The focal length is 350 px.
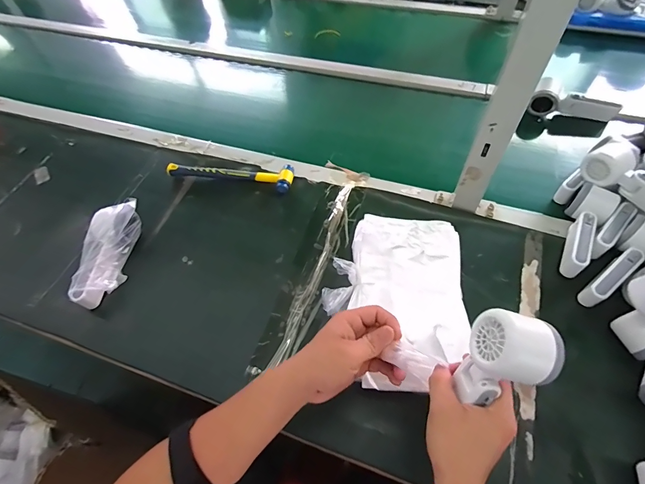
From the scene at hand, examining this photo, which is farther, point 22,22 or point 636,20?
point 22,22

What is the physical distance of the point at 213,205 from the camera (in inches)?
25.05

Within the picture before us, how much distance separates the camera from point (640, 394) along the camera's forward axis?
0.430 meters

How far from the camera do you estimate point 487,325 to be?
0.317m

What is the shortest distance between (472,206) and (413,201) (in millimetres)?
94

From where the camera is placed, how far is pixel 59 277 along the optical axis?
1.915ft

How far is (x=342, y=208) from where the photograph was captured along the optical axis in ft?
2.025

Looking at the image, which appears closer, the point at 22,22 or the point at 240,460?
the point at 240,460

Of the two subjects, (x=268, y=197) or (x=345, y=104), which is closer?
(x=268, y=197)

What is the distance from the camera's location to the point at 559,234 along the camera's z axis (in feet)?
1.890

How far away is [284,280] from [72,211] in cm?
43.1

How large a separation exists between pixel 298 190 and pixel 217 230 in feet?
0.540

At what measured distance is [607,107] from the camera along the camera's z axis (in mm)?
690

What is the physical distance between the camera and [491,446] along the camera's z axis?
0.315m

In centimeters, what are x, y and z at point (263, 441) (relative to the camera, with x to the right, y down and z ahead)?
(-6.2, 20.8, 36.6)

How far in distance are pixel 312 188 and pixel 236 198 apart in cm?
14.1

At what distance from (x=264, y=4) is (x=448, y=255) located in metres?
1.187

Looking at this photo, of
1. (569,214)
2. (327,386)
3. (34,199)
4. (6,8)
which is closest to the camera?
(327,386)

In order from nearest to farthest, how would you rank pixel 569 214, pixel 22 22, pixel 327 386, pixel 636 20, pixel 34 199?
pixel 327 386 → pixel 569 214 → pixel 34 199 → pixel 636 20 → pixel 22 22

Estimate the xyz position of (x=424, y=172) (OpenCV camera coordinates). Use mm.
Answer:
(195, -132, 671)

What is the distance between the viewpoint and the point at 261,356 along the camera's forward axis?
19.61 inches

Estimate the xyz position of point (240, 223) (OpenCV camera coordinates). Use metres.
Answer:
(-0.145, -0.032, 0.622)

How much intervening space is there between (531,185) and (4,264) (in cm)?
92.5
